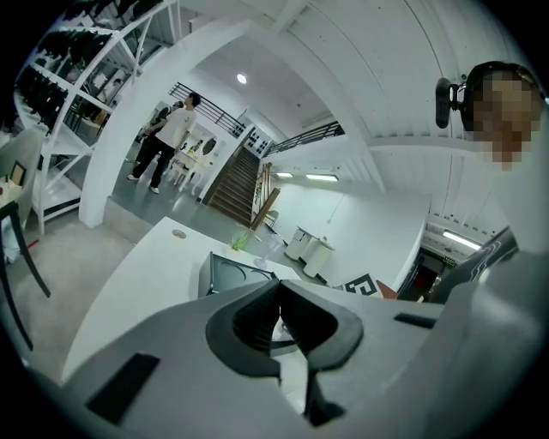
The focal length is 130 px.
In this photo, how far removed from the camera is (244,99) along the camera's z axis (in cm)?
430.1

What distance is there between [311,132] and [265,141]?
121.32 inches

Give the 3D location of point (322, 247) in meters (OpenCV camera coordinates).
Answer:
(0.971, 0.627, 2.602)

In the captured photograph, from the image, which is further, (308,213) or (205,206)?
(308,213)

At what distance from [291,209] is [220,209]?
228.2 centimetres

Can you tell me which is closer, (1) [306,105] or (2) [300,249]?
(2) [300,249]

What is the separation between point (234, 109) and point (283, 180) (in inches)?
149.40

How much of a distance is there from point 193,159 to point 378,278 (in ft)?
13.63

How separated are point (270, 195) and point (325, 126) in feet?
8.17

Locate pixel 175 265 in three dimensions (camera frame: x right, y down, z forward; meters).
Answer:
(-0.281, 0.134, 0.298)

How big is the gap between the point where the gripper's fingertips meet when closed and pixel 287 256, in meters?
3.12

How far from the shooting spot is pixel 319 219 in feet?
10.87

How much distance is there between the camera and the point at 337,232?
108.97 inches

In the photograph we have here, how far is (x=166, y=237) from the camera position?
366 mm

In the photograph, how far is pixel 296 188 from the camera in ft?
15.19

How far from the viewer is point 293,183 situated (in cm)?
488.1

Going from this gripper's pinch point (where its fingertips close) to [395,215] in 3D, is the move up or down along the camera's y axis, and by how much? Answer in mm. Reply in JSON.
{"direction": "up", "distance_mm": 90}

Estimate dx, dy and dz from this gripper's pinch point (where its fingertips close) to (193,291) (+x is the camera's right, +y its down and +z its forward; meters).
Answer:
(-0.214, 0.133, 0.156)

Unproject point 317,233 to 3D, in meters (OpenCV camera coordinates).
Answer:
(1.057, 0.405, 3.168)

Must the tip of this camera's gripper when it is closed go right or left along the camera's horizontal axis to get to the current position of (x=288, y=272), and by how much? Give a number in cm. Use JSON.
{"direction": "right", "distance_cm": 7.2}

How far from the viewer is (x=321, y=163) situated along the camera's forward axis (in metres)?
3.24

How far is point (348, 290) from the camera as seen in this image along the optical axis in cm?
20.0

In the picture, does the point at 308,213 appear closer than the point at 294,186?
Yes

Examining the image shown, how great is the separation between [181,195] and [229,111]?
14.879 feet

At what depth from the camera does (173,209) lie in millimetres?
1664

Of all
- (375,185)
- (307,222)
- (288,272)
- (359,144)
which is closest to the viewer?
(288,272)

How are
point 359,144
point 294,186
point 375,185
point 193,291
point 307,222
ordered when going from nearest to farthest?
point 193,291 → point 359,144 → point 375,185 → point 307,222 → point 294,186
